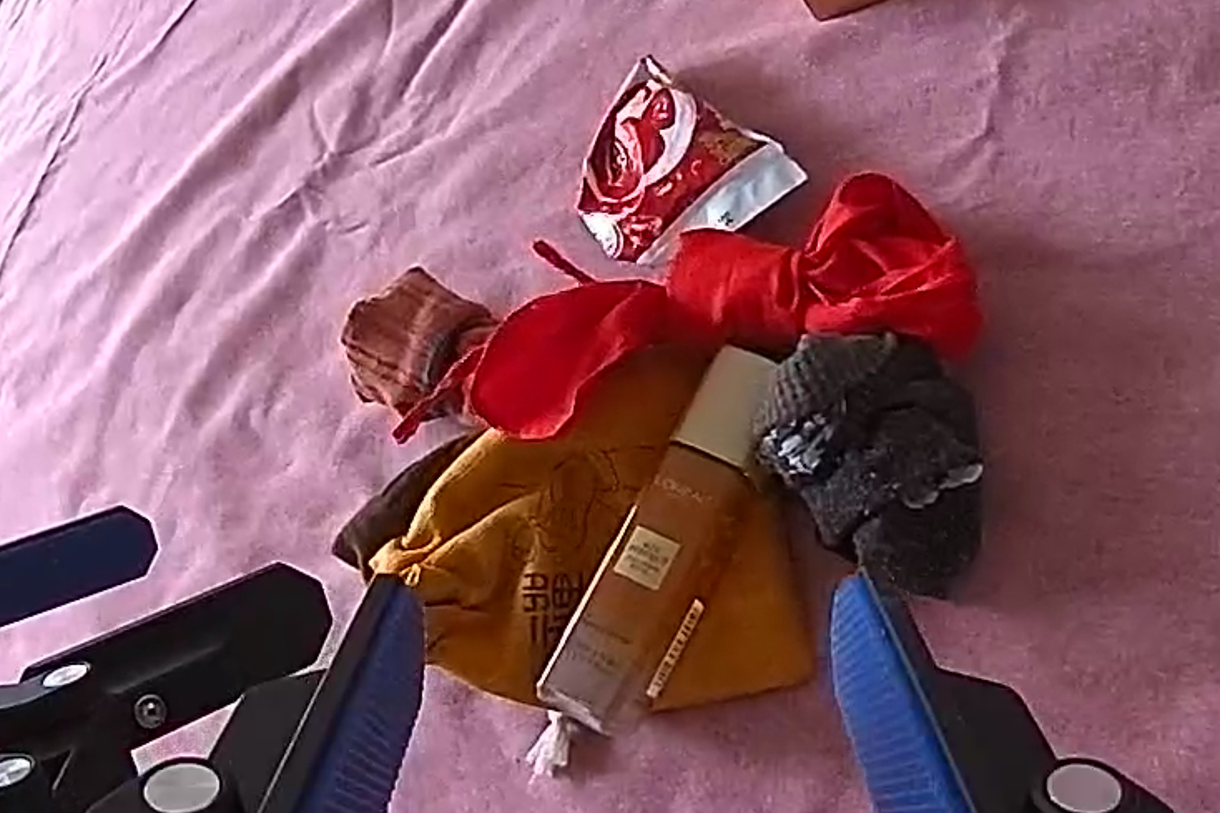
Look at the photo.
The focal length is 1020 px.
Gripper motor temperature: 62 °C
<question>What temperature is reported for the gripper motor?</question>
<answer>The reported gripper motor temperature is 62 °C.</answer>
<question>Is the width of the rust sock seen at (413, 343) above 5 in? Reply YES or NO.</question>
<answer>NO</answer>
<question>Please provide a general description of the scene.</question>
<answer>A small pile of assorted items, including a bottle, a mustard drawstring pouch, red fabric, a dark grey knitted bundle, a brown bundle and a shiny packet, rests on a pink cloth. The blue-padded jaws of a gripper extend into view from the lower part of the photo.</answer>
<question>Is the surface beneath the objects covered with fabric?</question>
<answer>Yes, the surface is covered with fabric.</answer>
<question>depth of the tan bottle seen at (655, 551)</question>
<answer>11.4 in</answer>
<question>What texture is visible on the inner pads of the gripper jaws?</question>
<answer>The pads have fine parallel ridges.</answer>
